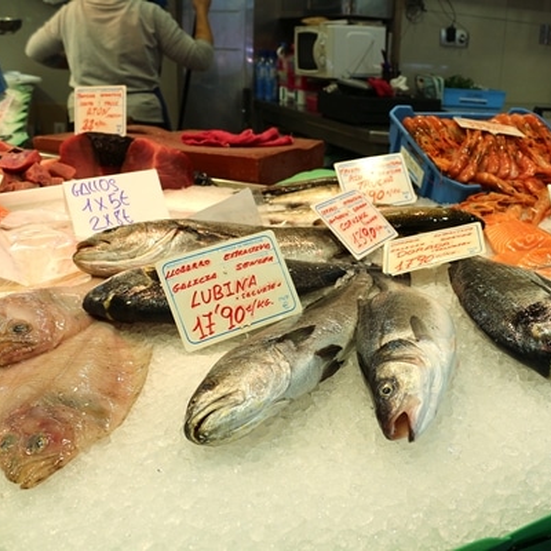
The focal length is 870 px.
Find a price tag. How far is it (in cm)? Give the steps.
Location: (227, 289)
Edges: (170, 305), (288, 273)
Apparent span = √((288 - 170)² + (305 - 273)²) = 122 px
Physical span ≈ 14.2 cm
Depth = focal length × physical span / apparent span = 870 × 14.2 / 122 = 101.3 cm
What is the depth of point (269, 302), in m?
1.035
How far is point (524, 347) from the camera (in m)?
1.006
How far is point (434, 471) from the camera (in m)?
0.892
